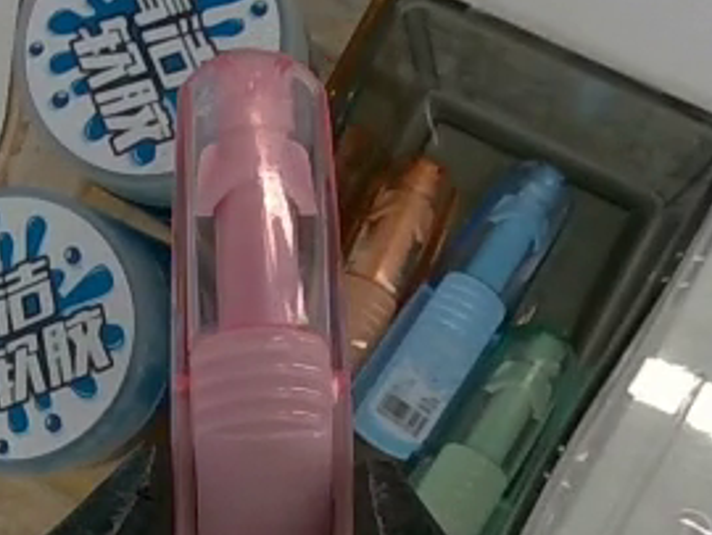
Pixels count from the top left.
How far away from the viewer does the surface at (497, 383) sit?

The surface at (497, 383) sits about 27 cm away.

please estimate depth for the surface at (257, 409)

Approximately 13 cm.

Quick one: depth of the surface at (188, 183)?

That's 14 cm.

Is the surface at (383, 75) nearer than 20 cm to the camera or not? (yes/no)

No.

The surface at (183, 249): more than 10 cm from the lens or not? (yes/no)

Yes.

